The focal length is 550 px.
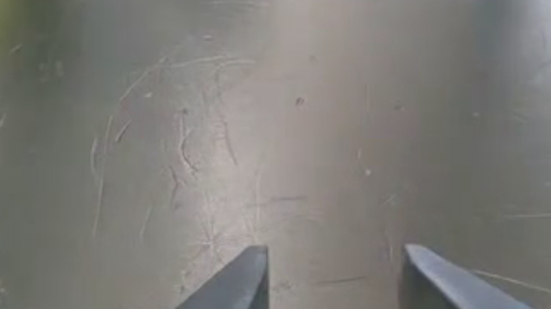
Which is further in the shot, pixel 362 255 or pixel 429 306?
pixel 362 255

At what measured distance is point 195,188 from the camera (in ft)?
0.662

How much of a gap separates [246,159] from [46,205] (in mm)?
75

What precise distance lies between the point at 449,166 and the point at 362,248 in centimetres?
4.7

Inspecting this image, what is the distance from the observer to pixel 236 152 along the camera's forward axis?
0.211m

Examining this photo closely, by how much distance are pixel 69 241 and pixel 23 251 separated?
1.6cm

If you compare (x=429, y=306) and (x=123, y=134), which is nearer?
(x=429, y=306)

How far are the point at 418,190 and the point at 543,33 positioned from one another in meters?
0.103

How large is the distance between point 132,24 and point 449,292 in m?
0.222

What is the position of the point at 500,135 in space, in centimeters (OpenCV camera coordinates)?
(8.4, -0.7, 20.5)

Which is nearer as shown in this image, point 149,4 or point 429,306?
point 429,306

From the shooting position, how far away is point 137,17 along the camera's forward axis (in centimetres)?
26.7

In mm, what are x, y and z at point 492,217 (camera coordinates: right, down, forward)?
(73, 21, 184)

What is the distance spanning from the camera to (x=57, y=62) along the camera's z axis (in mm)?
252

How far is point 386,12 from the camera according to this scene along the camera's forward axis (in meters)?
0.255

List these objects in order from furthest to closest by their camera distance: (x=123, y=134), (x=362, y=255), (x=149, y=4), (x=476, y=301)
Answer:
(x=149, y=4)
(x=123, y=134)
(x=362, y=255)
(x=476, y=301)

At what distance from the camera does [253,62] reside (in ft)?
0.793

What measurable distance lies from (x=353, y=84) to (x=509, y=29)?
0.075 meters

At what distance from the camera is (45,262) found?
0.615ft

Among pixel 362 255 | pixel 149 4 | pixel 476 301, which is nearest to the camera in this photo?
pixel 476 301

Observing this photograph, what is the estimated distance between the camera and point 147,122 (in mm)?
225

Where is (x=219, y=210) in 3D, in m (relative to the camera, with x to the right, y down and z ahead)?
(-0.020, 0.020, 0.195)

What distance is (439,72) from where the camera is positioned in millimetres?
229
